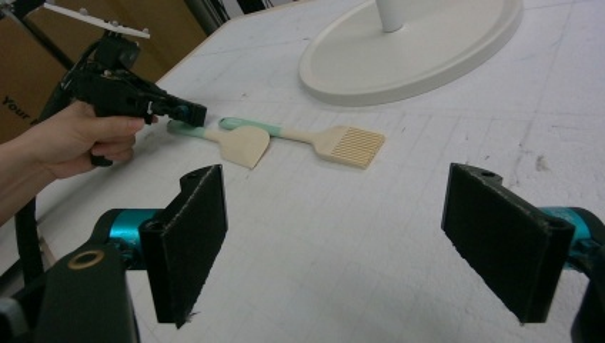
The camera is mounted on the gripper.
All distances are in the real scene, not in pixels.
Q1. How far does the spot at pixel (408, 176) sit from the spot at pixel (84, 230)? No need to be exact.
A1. Straight line: 33 cm.

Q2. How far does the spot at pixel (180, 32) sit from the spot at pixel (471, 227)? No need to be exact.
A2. Straight line: 225 cm.

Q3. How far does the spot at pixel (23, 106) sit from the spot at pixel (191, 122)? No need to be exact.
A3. Straight line: 180 cm.

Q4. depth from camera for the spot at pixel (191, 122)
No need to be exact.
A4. 35 cm.

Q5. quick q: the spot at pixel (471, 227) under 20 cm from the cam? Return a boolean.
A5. true

